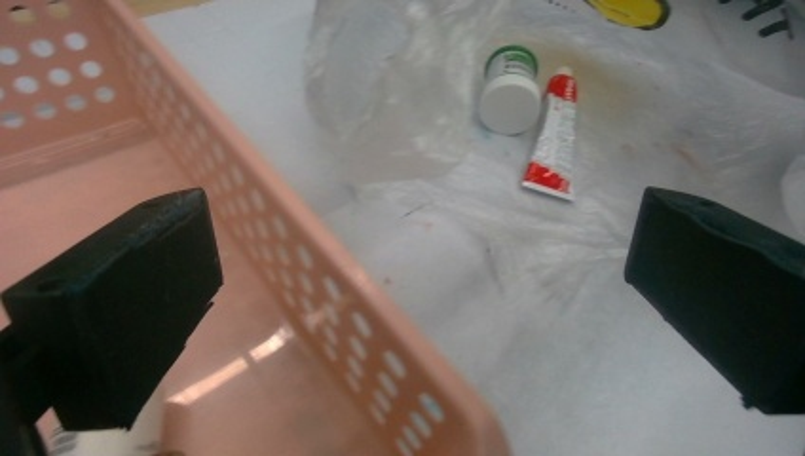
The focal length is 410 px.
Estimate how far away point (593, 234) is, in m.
0.243
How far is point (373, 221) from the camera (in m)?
0.233
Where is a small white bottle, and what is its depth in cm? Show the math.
Pixel: (509, 101)
Edges: (483, 90), (540, 90)
Apparent size = 540 − 483 = 57 px
Actual size ≈ 3.7 cm
Depth = focal length × actual size / apparent size = 410 × 3.7 / 57 = 26.6 cm
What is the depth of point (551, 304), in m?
0.212
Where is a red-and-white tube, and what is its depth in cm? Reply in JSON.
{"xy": [549, 173], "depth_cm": 26.2}
